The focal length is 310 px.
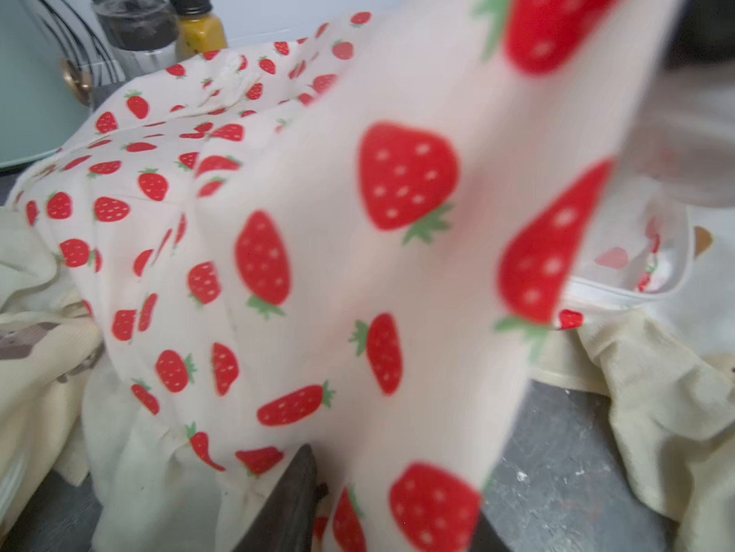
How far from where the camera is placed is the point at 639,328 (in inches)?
8.10

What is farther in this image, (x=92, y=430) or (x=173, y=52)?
(x=173, y=52)

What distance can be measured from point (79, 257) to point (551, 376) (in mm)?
311

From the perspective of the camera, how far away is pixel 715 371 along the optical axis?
0.178 m

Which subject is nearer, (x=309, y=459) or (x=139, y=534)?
(x=309, y=459)

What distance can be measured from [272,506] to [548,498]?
19.9 centimetres

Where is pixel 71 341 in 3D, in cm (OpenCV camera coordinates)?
(-15.5, 3.2, 16.0)

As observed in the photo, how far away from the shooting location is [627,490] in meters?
0.196

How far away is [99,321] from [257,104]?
20.8cm

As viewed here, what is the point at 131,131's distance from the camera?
24.7cm

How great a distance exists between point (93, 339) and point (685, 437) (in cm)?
35.3

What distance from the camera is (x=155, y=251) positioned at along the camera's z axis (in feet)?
0.530

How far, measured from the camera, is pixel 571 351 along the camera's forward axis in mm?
235

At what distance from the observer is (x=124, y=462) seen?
0.526 feet

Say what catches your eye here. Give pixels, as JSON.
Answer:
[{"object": "zipper tape", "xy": [621, 296]}]

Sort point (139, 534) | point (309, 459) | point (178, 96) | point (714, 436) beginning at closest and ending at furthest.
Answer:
1. point (309, 459)
2. point (139, 534)
3. point (714, 436)
4. point (178, 96)

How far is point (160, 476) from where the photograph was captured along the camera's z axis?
0.528ft

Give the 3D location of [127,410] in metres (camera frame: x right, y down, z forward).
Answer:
(-0.133, 0.070, 0.170)
